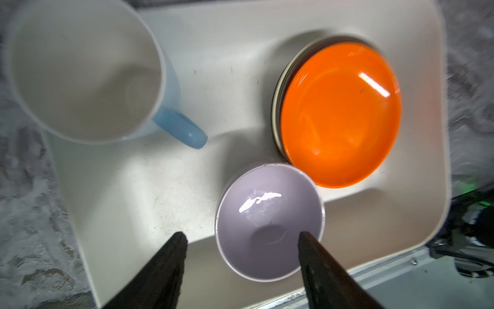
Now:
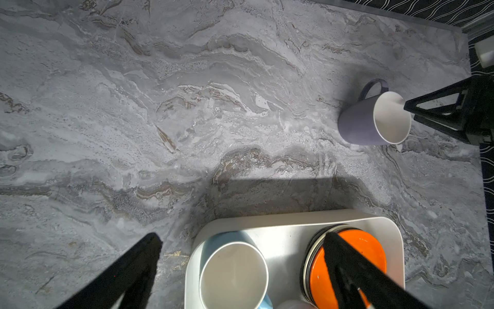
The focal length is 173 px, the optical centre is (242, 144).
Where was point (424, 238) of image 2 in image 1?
[470, 69]
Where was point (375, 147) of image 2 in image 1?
out of view
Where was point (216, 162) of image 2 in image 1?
out of view
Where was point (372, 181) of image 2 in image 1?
out of view
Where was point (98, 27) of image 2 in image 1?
out of view
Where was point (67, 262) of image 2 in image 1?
out of view
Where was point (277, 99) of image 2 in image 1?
out of view
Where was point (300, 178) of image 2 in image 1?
out of view
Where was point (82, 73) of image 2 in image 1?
out of view
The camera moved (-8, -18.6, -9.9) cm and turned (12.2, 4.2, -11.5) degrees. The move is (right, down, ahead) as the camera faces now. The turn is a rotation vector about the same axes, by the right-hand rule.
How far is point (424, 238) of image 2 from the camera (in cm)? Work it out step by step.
In image 1: (470, 69)
Lens distortion: small, but non-square pixels can throw off triangulation
Depth: about 41.3 cm
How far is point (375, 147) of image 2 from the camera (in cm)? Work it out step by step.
In image 1: out of view, so can't triangulate
Depth: about 39.9 cm
